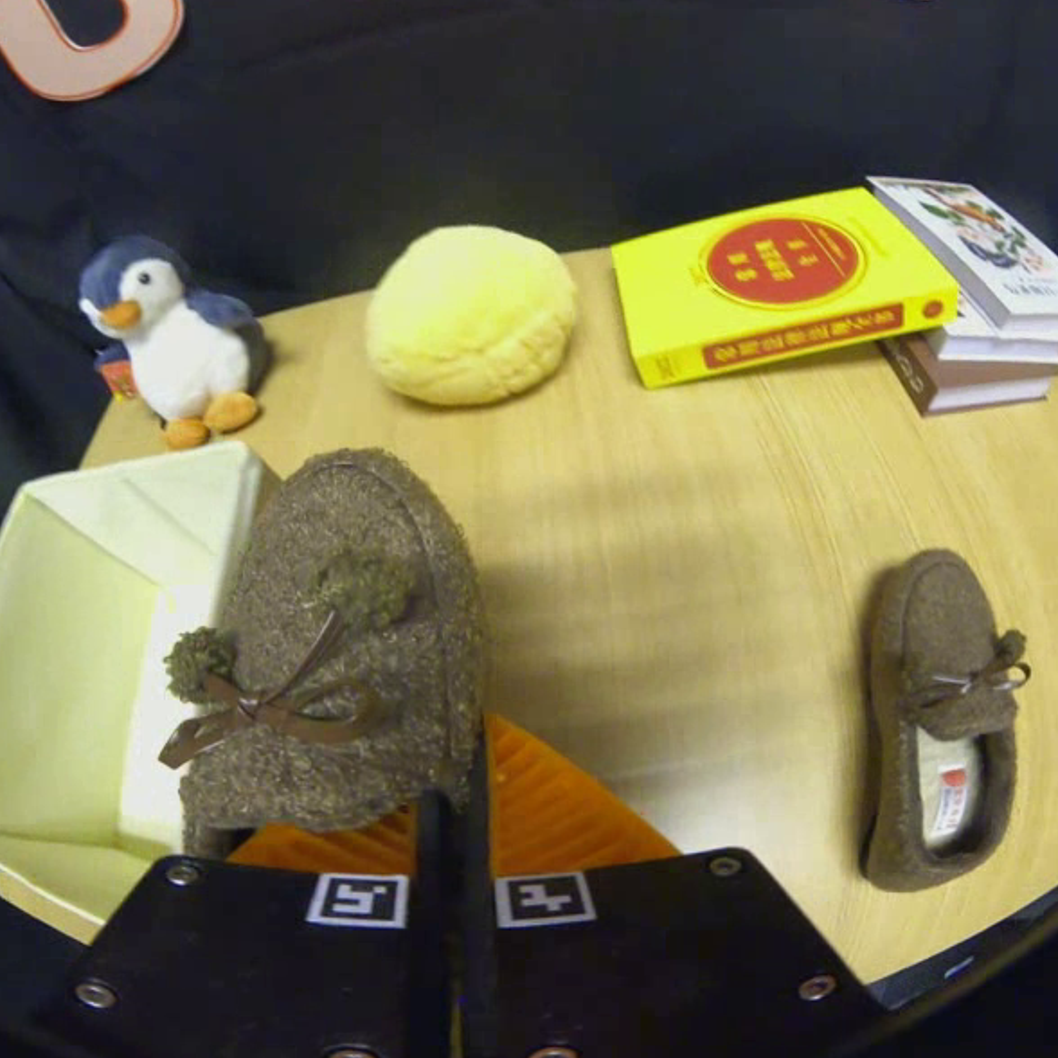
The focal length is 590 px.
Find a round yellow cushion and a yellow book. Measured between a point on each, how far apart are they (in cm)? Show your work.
Round yellow cushion: at (475, 295), depth ≈ 38.9 cm
Yellow book: at (754, 286), depth ≈ 39.0 cm
Difference in the image plane ≈ 21.7 cm
Depth difference = 39.0 − 38.9 = 0.1 cm
Distance = √(difference in the image plane² + depth difference²) = √(21.7² + 0.1²) = 21.7 cm
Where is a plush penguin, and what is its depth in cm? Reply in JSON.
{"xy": [188, 331], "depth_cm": 46.8}
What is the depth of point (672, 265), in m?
0.448
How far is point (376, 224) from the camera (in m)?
0.615
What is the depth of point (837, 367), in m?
0.393
